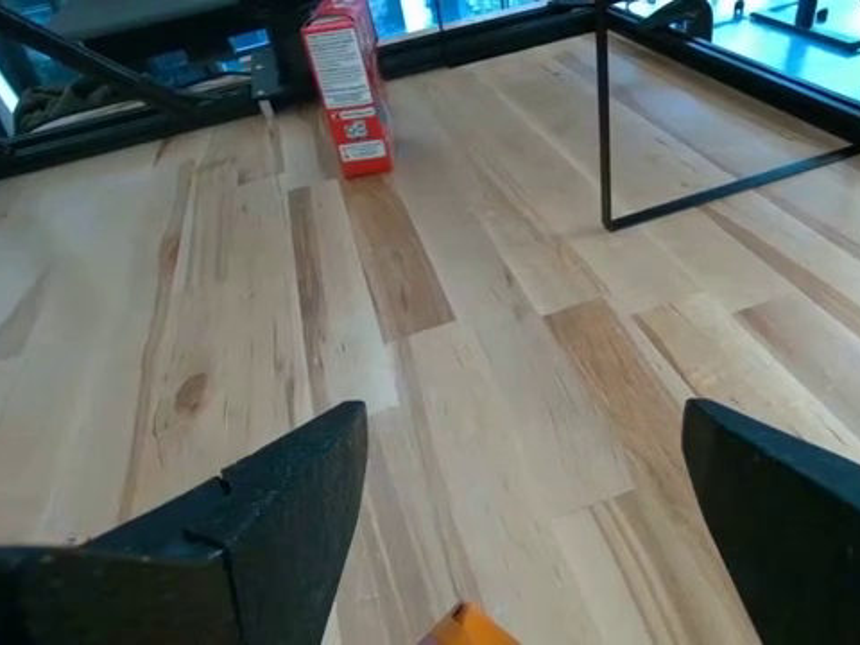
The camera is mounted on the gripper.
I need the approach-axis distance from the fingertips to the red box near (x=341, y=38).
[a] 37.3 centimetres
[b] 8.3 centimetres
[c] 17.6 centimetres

a

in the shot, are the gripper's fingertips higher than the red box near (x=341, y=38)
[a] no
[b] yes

a

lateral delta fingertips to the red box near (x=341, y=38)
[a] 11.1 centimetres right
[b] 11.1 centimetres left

b

